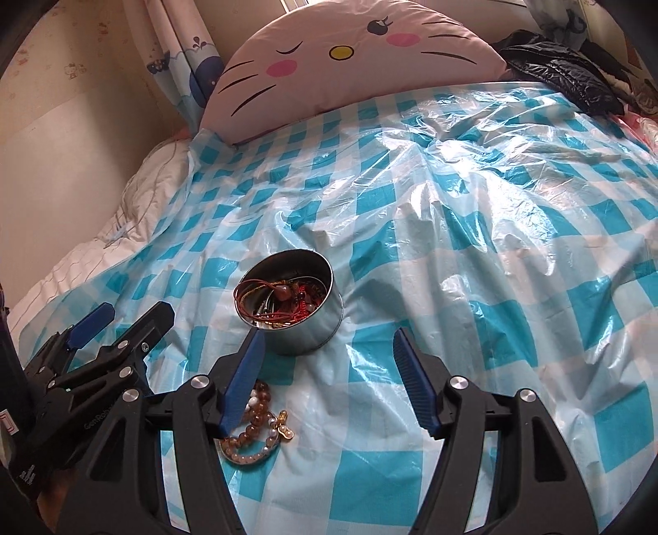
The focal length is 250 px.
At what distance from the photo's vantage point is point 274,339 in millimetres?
212

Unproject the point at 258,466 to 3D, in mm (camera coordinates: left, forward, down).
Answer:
(55, 152, 160)

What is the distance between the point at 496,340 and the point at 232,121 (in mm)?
897

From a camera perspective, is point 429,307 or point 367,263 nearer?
point 429,307

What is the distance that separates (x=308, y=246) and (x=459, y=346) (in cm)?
22.4

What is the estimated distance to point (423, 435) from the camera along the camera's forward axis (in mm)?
135

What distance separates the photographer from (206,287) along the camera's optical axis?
308 millimetres

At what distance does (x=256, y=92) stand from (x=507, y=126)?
0.720 m

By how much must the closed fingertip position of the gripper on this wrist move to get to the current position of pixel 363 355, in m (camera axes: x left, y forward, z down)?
(-0.029, 0.070, 0.036)

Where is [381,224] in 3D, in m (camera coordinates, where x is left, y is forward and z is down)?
(-0.061, 0.278, -0.049)

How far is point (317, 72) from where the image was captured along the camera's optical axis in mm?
610

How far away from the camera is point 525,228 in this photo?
0.652 feet

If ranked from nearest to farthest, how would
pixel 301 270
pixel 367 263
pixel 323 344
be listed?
pixel 323 344
pixel 367 263
pixel 301 270

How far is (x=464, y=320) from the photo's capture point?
16.4 cm

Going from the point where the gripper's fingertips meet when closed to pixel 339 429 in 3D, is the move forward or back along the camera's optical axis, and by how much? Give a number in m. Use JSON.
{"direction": "forward", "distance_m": 0.031}

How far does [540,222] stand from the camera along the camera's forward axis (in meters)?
0.193

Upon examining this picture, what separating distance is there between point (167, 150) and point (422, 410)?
1.007 metres

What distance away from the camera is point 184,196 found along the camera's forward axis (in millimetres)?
560

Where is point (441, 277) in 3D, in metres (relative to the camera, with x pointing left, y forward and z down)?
(-0.094, 0.195, 0.008)

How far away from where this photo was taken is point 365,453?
0.449ft

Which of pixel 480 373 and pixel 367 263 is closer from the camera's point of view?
pixel 480 373

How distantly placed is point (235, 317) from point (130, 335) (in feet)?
0.560

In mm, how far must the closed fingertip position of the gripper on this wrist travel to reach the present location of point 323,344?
103

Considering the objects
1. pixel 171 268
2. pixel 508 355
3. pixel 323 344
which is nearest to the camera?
pixel 508 355

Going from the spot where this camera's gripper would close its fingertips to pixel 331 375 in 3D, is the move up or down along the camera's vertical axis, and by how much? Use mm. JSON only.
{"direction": "down", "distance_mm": 52}

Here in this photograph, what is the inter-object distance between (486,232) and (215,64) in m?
1.073

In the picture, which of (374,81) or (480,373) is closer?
(480,373)
